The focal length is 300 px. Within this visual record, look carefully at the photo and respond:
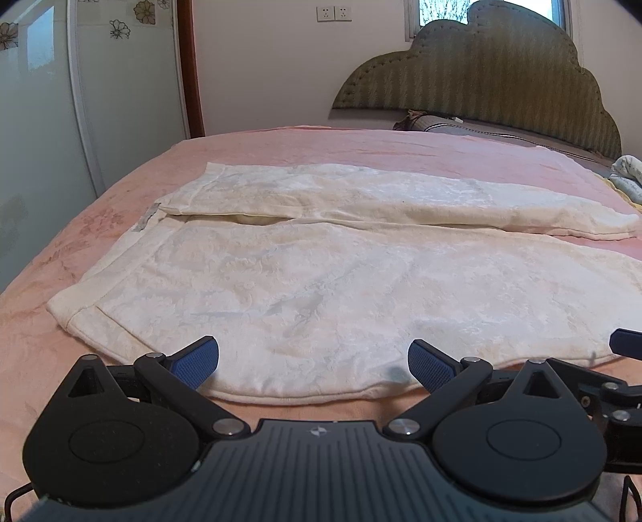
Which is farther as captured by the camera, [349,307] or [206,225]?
[206,225]

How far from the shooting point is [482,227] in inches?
11.58

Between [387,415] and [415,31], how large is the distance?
1.60 metres

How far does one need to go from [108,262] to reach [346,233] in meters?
0.25

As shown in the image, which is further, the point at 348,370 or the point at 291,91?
the point at 291,91

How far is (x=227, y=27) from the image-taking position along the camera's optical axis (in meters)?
1.10

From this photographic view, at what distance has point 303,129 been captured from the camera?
68.2 cm

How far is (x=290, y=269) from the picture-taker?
243 millimetres

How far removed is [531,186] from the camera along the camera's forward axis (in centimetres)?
40.4

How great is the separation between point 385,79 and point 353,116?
0.26 meters

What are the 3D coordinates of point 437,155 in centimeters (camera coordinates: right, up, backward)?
(23.6, 22.5, -53.2)

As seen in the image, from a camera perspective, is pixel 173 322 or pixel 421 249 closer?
pixel 173 322

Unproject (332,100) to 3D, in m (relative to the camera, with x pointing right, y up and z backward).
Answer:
(0.068, 0.835, -1.325)

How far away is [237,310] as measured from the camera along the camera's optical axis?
0.684ft

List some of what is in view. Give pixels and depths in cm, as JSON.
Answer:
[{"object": "cream pants", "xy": [321, 273], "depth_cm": 23.8}, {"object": "pink blanket", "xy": [281, 145], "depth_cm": 57.3}]

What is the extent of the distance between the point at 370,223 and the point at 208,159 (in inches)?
14.41

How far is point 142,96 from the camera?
0.96 metres

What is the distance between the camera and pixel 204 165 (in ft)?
1.57
